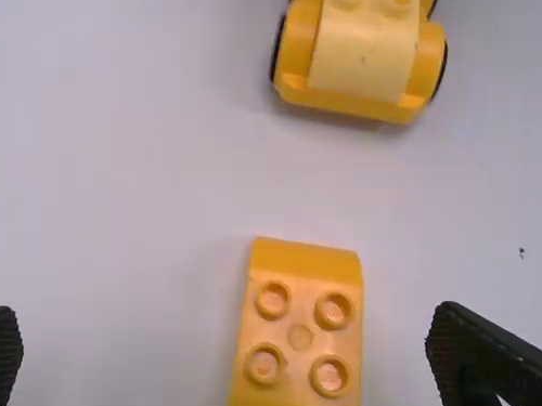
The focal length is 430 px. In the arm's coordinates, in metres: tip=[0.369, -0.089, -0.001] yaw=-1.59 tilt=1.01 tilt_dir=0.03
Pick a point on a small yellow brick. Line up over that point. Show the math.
Small yellow brick: pixel (299, 349)
Where the gripper would land: (230, 341)
Gap right in the picture ≈ 0.018 m
Gap up in the picture ≈ -0.003 m
Picture right, in the arm's axes = (cos(yaw), sin(yaw)) = (cos(-1.59), sin(-1.59)) = (-0.019, -1.000)
Picture up, in the arm's axes = (-sin(yaw), cos(yaw)) = (1.000, -0.019)
Move = gap right * picture right + gap up * picture up = 0.018 * (-0.019, -1.000) + (-0.003) * (1.000, -0.019) = (-0.003, -0.018) m
Goal = tip + move = (0.369, -0.089) + (-0.003, -0.018) = (0.366, -0.107) m
Length of the move = sqrt((-0.003)^2 + (-0.018)^2) = 0.018 m
Lined up before moving (within 0.02 m)? 0.018 < 0.02, so yes
